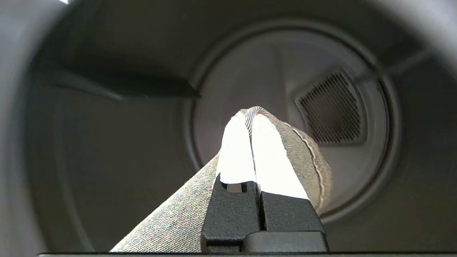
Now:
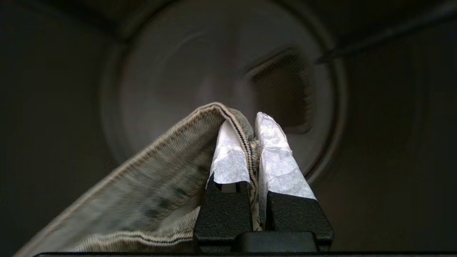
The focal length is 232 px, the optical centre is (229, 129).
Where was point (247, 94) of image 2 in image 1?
[300, 114]
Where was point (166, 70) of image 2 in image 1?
[230, 103]
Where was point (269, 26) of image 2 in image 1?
[312, 52]
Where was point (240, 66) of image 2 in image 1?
[290, 91]
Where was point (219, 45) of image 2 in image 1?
[270, 76]
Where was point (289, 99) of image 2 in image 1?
[341, 114]
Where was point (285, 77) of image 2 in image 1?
[334, 94]
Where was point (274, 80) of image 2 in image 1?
[323, 98]
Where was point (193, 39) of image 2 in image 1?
[248, 75]
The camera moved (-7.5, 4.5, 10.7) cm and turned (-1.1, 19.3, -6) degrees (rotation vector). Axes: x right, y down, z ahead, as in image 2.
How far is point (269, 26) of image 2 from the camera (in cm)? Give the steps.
Same point in image 1: (312, 52)
Lens distortion: small
With the camera's turn undone = (312, 52) rotated by (1.1, -19.3, 6) degrees = (238, 57)
Parallax in x = 238 - 269 = -31 px
Pixels from centre = 238 - 229 = 9 px
Depth = (focal length · move right - pixels from centre · move ahead) / parallax = (232 · (-7.5) - 9 · 10.7) / (-31) = (-1740 - 96.3) / (-31) = -1836.3 / (-31) = 59.2 cm
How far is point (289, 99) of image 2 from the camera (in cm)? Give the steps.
Same point in image 1: (341, 114)
Lens distortion: small
With the camera's turn undone = (341, 114) rotated by (1.1, -19.3, 6) degrees = (257, 118)
Parallax in x = 257 - 289 = -32 px
Pixels from centre = 257 - 229 = 28 px
Depth = (focal length · move right - pixels from centre · move ahead) / parallax = (232 · (-7.5) - 28 · 10.7) / (-32) = (-1740 - 299.6) / (-32) = -2039.6 / (-32) = 63.7 cm
